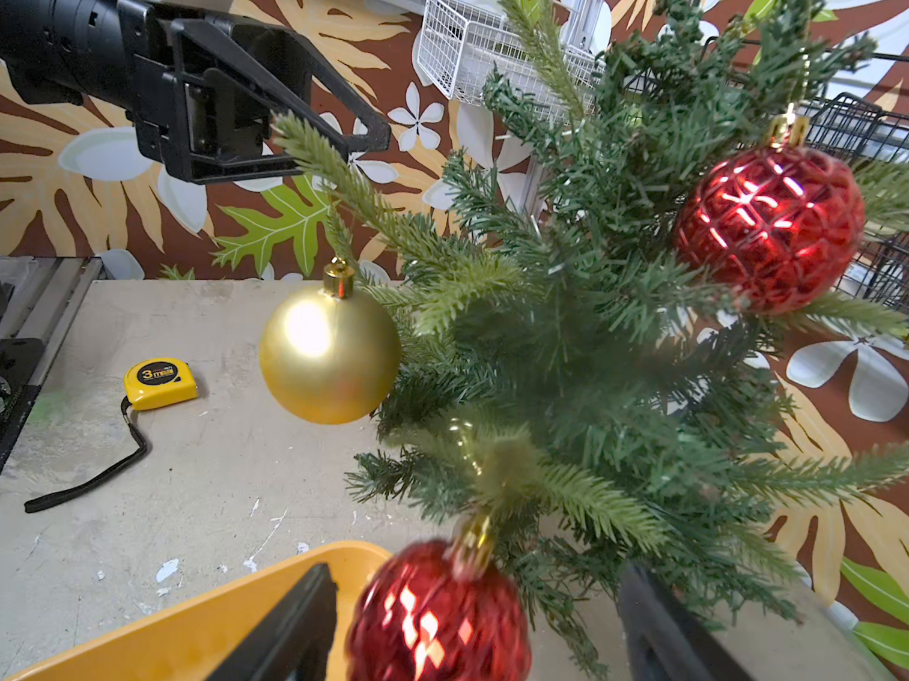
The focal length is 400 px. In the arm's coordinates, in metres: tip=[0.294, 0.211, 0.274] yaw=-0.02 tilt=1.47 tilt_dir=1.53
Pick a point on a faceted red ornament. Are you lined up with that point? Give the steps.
Faceted red ornament: at (437, 635)
Where the gripper would land if it went straight down: below the picture
Error right in the picture ≈ -0.008 m
Error up in the picture ≈ -0.007 m, ignoring height (the point only appears above the landing spot because of the viewpoint)
Picture right, in the arm's axes = (cos(yaw), sin(yaw)) = (cos(-0.02), sin(-0.02)) = (1.000, -0.020)
Picture up, in the arm's axes = (-sin(yaw), cos(yaw)) = (0.020, 1.000)
Move = error right * picture right + error up * picture up = -0.008 * (1.000, -0.020) + (-0.007) * (0.020, 1.000) = (-0.008, -0.007) m
Goal = tip + move = (0.294, 0.211) + (-0.008, -0.007) = (0.286, 0.204) m
Length of the move = sqrt((-0.008)^2 + (-0.007)^2) = 0.011 m
Lined up (within 0.02 m)? 0.011 < 0.02, so yes
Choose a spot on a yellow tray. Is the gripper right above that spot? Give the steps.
Yellow tray: at (136, 670)
Where the gripper would land if it went straight down: below the picture
Error right in the picture ≈ -0.155 m
Error up in the picture ≈ 0.056 m
Picture right, in the arm's axes = (cos(yaw), sin(yaw)) = (cos(-0.02), sin(-0.02)) = (1.000, -0.020)
Picture up, in the arm's axes = (-sin(yaw), cos(yaw)) = (0.020, 1.000)
Move = error right * picture right + error up * picture up = -0.155 * (1.000, -0.020) + 0.056 * (0.020, 1.000) = (-0.154, 0.059) m
Goal = tip + move = (0.294, 0.211) + (-0.154, 0.059) = (0.140, 0.270) m
Length of the move = sqrt((-0.154)^2 + 0.059^2) = 0.165 m
Lined up (within 0.02 m)? 0.165 >= 0.02, so no
